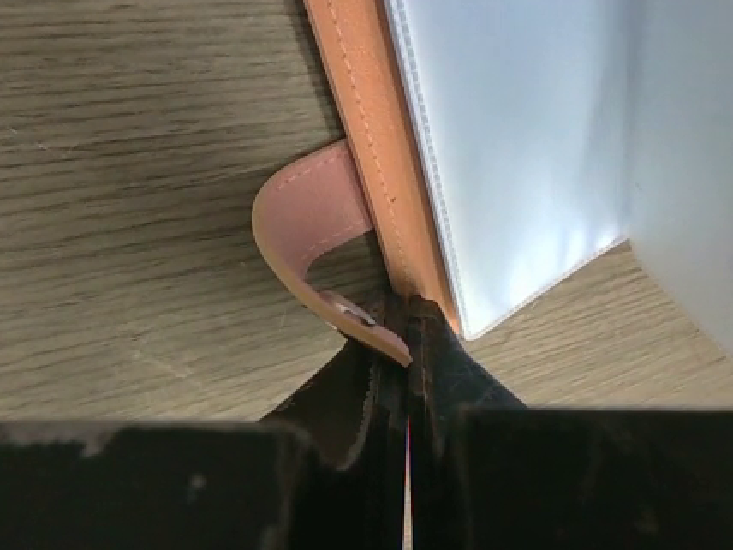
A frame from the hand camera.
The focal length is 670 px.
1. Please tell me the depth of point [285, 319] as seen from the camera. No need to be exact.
14 cm
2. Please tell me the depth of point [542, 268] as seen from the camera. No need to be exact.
15 cm
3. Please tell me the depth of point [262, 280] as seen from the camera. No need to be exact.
13 cm
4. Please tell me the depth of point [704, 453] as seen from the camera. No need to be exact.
3 cm
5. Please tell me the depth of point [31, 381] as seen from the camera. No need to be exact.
13 cm
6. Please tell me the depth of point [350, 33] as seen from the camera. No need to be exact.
11 cm
